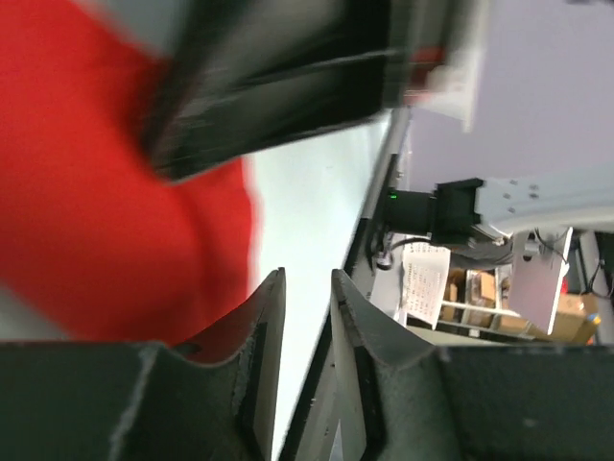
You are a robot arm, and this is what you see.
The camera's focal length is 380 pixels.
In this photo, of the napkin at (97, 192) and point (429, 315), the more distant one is point (429, 315).
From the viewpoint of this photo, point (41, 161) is 0.09 m away.
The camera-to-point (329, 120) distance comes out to 0.12 m.
